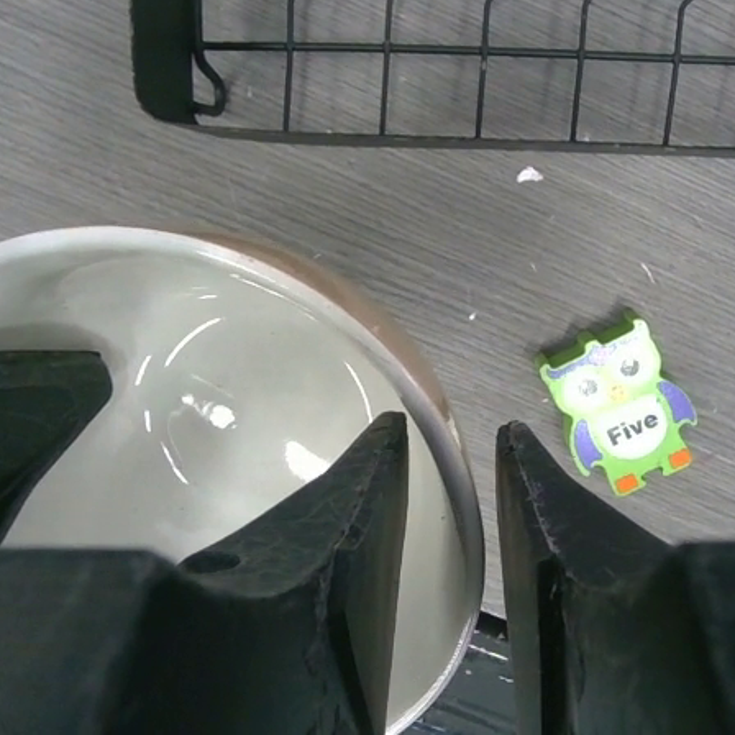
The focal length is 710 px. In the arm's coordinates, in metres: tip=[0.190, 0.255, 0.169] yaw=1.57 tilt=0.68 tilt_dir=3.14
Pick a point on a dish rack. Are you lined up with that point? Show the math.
Dish rack: pixel (276, 61)
Going straight down, the gripper lands at: (449, 436)
Gap right in the image ≈ -0.070 m
Gap up in the image ≈ 0.105 m
Image right, in the arm's axes = (cos(yaw), sin(yaw)) = (cos(1.57), sin(1.57)) = (0.001, 1.000)
Image up, in the arm's axes = (-sin(yaw), cos(yaw)) = (-1.000, 0.001)
Move = gap right × image right + gap up × image up = -0.070 × (0.001, 1.000) + 0.105 × (-1.000, 0.001) = (-0.105, -0.070) m
Goal = tip + move = (0.190, 0.255) + (-0.105, -0.070) = (0.085, 0.185) m
Distance to move = √((-0.105)² + (-0.070)²) = 0.126 m
Lined up (within 0.02 m)? 0.126 ≥ 0.02, so no
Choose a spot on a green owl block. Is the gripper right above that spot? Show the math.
Green owl block: pixel (624, 407)
Going straight down, the gripper lands at: (449, 436)
Gap right in the image ≈ 0.071 m
Gap up in the image ≈ -0.033 m, after correcting for the viewing angle (in raw pixels, the point is above the landing spot)
Image right, in the arm's axes = (cos(yaw), sin(yaw)) = (cos(1.57), sin(1.57)) = (0.001, 1.000)
Image up, in the arm's axes = (-sin(yaw), cos(yaw)) = (-1.000, 0.001)
Move = gap right × image right + gap up × image up = 0.071 × (0.001, 1.000) + (-0.033) × (-1.000, 0.001) = (0.033, 0.071) m
Goal = tip + move = (0.190, 0.255) + (0.033, 0.071) = (0.223, 0.326) m
Distance to move = √(0.033² + 0.071²) = 0.078 m
Lined up (within 0.02 m)? 0.078 ≥ 0.02, so no
